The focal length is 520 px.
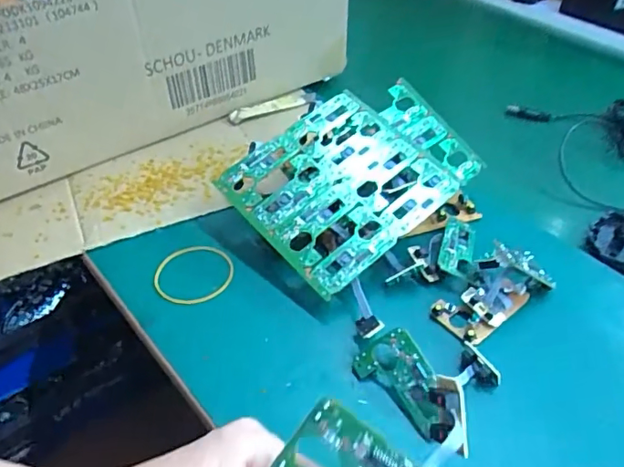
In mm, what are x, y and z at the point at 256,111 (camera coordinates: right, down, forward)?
(-57, -126, 539)

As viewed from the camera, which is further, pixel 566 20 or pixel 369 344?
pixel 566 20

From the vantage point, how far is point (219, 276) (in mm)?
389

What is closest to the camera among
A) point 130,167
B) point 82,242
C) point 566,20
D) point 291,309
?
point 291,309

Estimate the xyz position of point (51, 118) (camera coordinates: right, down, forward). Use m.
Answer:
(-0.215, -0.095, 0.431)

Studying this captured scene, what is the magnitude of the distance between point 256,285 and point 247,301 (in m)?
0.015

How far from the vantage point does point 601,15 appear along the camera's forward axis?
0.761 meters

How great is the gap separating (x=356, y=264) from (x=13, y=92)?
0.295m

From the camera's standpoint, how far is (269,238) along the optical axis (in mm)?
383

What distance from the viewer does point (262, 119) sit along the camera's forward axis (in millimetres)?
537

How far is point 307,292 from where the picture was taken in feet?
1.242

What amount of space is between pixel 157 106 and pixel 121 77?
44 millimetres

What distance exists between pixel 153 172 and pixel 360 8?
521 mm

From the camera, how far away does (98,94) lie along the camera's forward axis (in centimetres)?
44.2

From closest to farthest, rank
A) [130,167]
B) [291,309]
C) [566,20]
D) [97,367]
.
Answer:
[291,309] → [130,167] → [97,367] → [566,20]

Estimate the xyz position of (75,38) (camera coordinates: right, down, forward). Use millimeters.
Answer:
(-185, -152, 408)

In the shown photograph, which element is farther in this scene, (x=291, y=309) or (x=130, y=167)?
(x=130, y=167)

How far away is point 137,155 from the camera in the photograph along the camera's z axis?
48.7cm

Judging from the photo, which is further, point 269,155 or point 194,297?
point 269,155

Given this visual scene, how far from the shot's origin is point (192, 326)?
36.3 centimetres

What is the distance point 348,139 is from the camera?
16.71 inches

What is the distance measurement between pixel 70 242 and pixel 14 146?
97mm

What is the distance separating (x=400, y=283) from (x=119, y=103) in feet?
0.947
